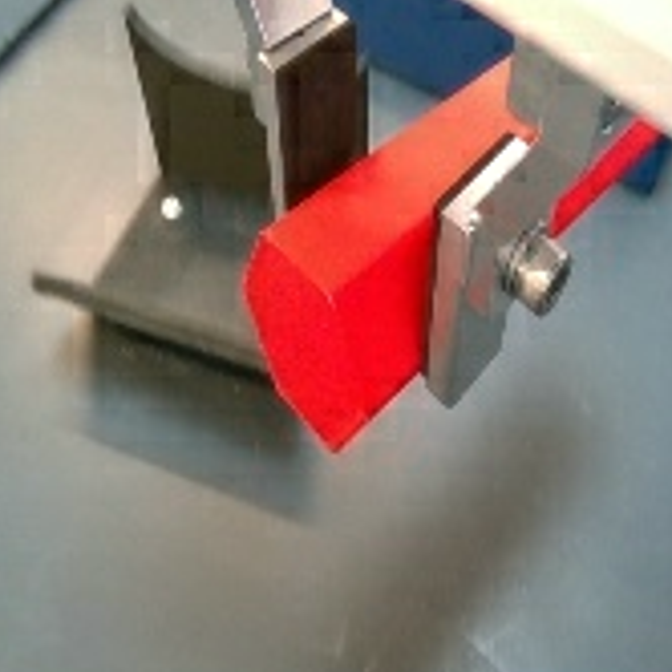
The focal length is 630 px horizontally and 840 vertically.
> what depth is the spot at [26, 613] at
23.8 centimetres.
> Compare the depth of the spot at [613, 459] and the spot at [390, 192]; which is closer to the camera?
The spot at [390, 192].
> How far into the scene is the spot at [50, 414], counting from the camera?
28.5 centimetres.
> What is the distance between the camera and the spot at [471, 625]?
22.8 centimetres.
> Report the depth value at the spot at [46, 257].
33.8 centimetres.
> Estimate the distance that separates the spot at [305, 220] and the spot at [390, 192].
1.8 centimetres.
> What's the depth of the spot at [305, 220] in this frame?
12.7 centimetres.
> Distance of the spot at [50, 414] relative to the spot at [46, 257]?
8.2 centimetres.
